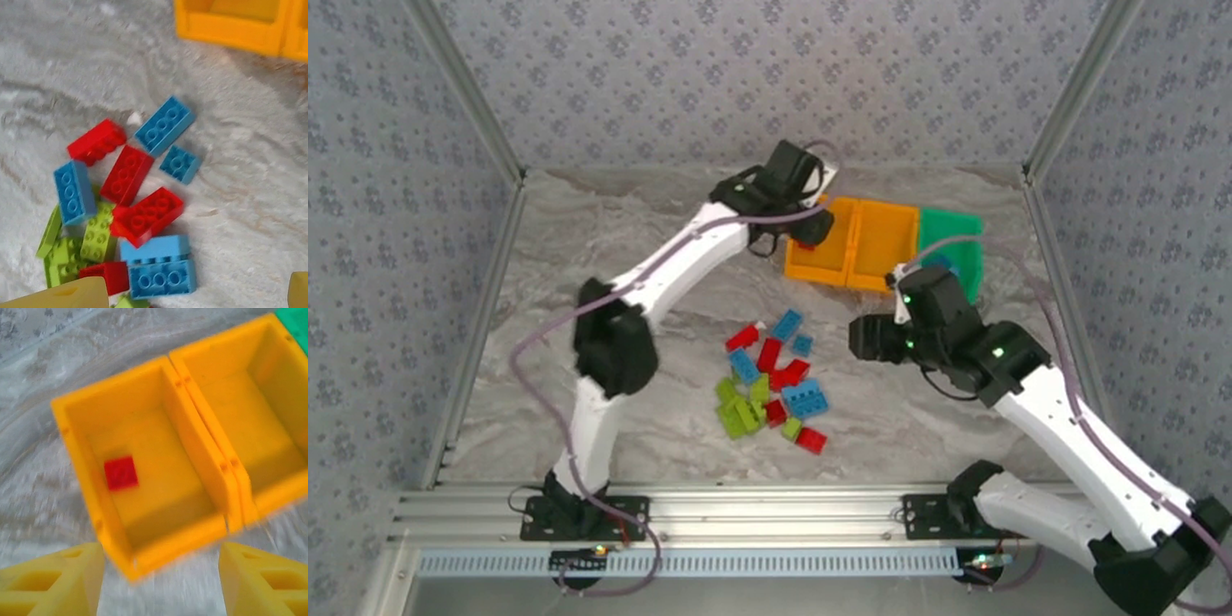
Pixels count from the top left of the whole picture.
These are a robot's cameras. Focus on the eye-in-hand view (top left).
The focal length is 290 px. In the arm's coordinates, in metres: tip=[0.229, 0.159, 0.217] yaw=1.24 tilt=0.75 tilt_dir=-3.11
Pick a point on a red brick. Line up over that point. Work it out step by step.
Red brick: at (147, 216)
Where the gripper would land: (263, 264)
Offset right in the picture: about -0.104 m
Offset up in the picture: about 0.046 m
Picture right, in the arm's axes = (cos(yaw), sin(yaw)) = (cos(1.24), sin(1.24)) = (0.325, 0.946)
Picture up, in the arm's axes = (-sin(yaw), cos(yaw)) = (-0.946, 0.325)
Move = offset right * picture right + offset up * picture up = -0.104 * (0.325, 0.946) + 0.046 * (-0.946, 0.325) = (-0.077, -0.083) m
New position = tip + move = (0.229, 0.159) + (-0.077, -0.083) = (0.152, 0.076) m
Distance to move = sqrt((-0.077)^2 + (-0.083)^2) = 0.113 m
Lined up before moving (within 0.02 m)? 0.113 >= 0.02, so no
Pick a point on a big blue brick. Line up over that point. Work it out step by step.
Big blue brick: at (159, 267)
Where the gripper would land: (263, 264)
Offset right in the picture: about -0.101 m
Offset up in the picture: about -0.003 m
Picture right, in the arm's axes = (cos(yaw), sin(yaw)) = (cos(1.24), sin(1.24)) = (0.325, 0.946)
Picture up, in the arm's axes = (-sin(yaw), cos(yaw)) = (-0.946, 0.325)
Move = offset right * picture right + offset up * picture up = -0.101 * (0.325, 0.946) + (-0.003) * (-0.946, 0.325) = (-0.030, -0.097) m
New position = tip + move = (0.229, 0.159) + (-0.030, -0.097) = (0.199, 0.062) m
Distance to move = sqrt((-0.030)^2 + (-0.097)^2) = 0.102 m
Lined up before moving (within 0.02 m)? 0.102 >= 0.02, so no
